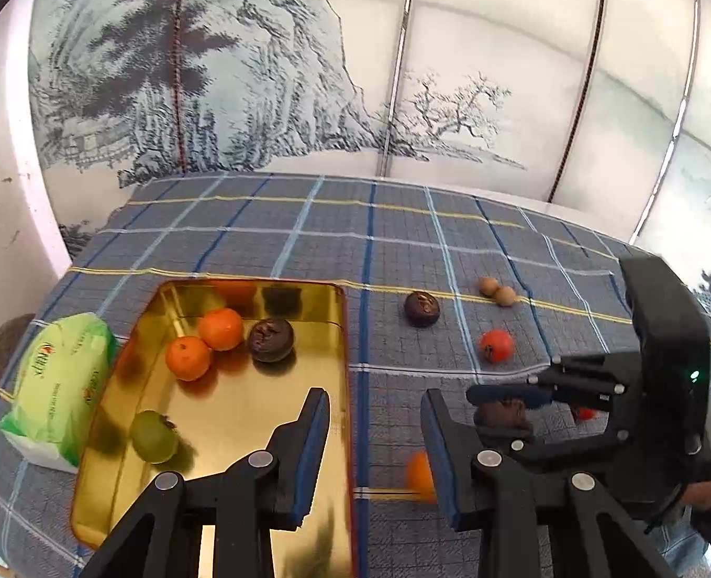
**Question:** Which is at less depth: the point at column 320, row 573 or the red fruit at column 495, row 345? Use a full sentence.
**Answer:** Checking the point at column 320, row 573 against the red fruit at column 495, row 345, the one with less depth is the point at column 320, row 573.

